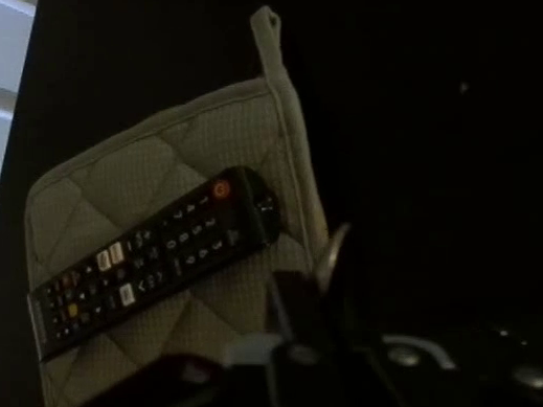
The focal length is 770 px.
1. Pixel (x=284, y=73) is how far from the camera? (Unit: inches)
15.6 inches
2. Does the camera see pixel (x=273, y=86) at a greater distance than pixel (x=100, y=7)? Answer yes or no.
no
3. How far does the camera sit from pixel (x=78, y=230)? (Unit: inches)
17.8 inches
